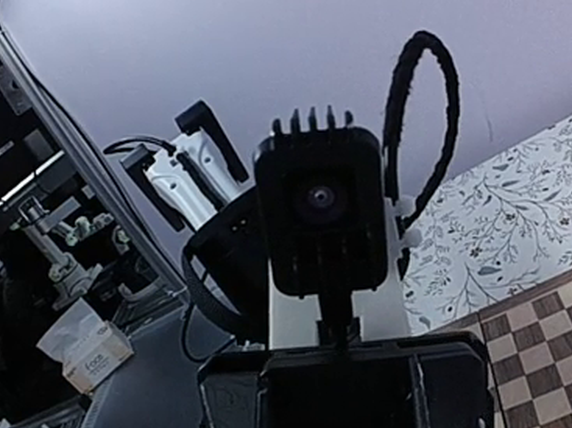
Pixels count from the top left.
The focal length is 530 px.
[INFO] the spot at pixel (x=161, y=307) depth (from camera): 44.9 inches
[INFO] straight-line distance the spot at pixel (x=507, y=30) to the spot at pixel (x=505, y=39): 0.7 inches
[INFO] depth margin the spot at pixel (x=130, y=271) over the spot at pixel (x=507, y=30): 14.7 inches
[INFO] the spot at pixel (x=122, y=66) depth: 34.5 inches
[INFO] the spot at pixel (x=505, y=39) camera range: 32.2 inches
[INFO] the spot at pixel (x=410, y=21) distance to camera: 32.2 inches
